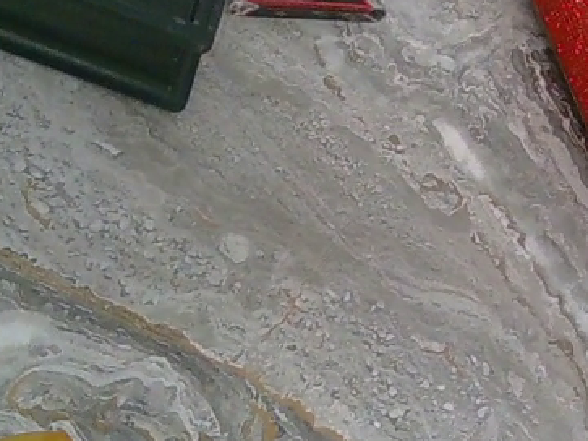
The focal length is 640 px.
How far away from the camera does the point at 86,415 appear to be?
193 millimetres

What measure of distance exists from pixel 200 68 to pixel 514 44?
0.165 m

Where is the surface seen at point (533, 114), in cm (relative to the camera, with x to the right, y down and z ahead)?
(11.8, -5.3, 30.2)

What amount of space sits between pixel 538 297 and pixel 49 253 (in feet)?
0.631

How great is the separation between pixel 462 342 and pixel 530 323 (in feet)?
0.123

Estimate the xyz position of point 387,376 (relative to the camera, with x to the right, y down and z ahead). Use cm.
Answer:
(3.5, 5.7, 23.0)

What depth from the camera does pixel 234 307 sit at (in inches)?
8.61

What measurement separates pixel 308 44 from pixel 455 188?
87 millimetres

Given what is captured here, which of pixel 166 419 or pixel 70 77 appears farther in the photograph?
pixel 70 77

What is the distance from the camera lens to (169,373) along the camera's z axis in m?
0.205

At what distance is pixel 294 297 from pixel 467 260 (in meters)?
0.080

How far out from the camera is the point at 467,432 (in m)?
0.234

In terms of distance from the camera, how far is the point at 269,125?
24.6cm

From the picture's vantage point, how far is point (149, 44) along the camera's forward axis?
0.668ft

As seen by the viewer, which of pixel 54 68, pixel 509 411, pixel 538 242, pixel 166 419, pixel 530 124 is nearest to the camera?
pixel 166 419

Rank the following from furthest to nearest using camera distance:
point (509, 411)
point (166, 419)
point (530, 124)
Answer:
point (530, 124)
point (509, 411)
point (166, 419)

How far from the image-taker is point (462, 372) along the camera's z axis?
242mm

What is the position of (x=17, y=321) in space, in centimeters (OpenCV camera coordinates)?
(-7.9, 2.9, 19.5)

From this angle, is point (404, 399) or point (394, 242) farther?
point (394, 242)

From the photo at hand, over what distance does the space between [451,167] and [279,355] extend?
114 millimetres

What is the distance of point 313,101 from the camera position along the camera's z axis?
0.257m

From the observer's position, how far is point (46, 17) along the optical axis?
0.666 ft
